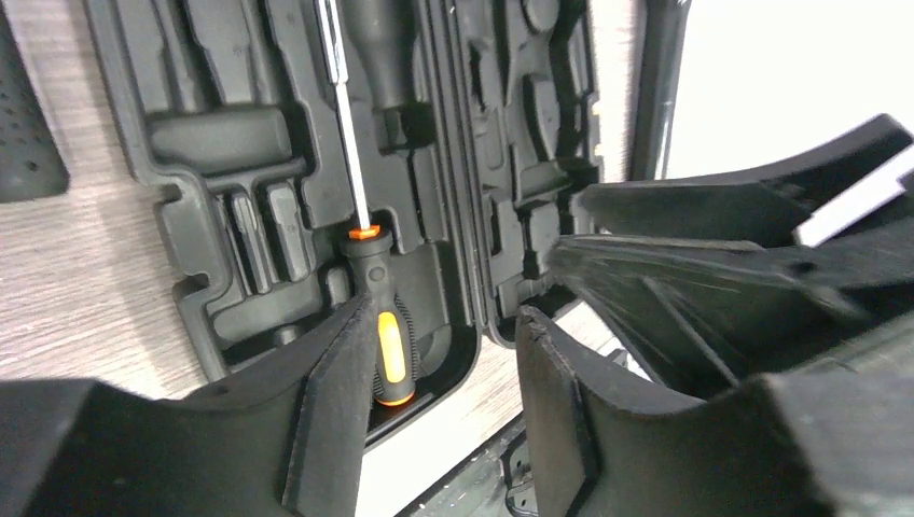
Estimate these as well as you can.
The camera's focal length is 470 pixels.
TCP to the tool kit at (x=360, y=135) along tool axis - 102 millimetres.
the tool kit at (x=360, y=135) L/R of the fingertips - Left.
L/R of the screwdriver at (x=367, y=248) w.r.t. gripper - Left.
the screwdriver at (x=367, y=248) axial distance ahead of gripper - 61 millimetres.
